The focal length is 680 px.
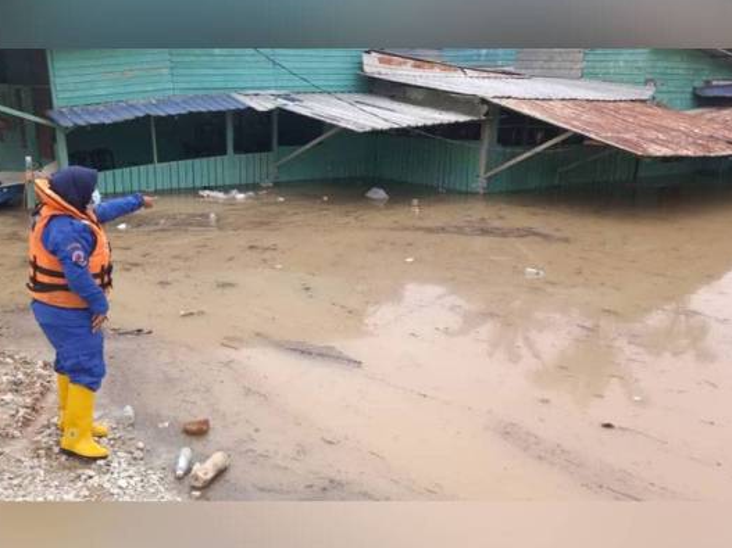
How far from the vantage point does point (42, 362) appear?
5.30 meters

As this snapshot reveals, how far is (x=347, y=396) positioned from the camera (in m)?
5.27

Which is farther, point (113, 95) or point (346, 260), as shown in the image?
point (113, 95)

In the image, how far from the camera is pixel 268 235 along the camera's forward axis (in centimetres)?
1006

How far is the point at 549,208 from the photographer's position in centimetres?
1248

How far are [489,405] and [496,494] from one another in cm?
126

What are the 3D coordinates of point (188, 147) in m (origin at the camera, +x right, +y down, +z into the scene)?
(-3.51, -2.50, 13.58)

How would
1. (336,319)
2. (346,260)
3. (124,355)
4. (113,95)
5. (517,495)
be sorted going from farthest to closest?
1. (113,95)
2. (346,260)
3. (336,319)
4. (124,355)
5. (517,495)

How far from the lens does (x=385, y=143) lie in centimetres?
1482

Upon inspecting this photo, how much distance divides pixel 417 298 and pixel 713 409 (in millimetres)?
3318

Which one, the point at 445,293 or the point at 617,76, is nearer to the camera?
the point at 445,293

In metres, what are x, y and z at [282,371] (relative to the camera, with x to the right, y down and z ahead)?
(-0.69, 0.80, 5.65)

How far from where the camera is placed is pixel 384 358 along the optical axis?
6022mm

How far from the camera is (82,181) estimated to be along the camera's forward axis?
9.88 ft

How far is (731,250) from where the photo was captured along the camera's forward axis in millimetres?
10264

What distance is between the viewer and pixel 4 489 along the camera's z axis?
11.1 ft

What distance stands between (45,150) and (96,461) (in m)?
9.97

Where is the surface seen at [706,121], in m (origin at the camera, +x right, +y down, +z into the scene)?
(7.36, -3.30, 14.54)

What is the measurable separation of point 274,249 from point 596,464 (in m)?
5.89

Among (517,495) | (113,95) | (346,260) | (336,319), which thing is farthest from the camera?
(113,95)

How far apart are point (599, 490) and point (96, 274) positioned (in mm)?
3109

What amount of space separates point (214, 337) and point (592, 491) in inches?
142

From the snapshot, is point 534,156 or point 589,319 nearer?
point 589,319
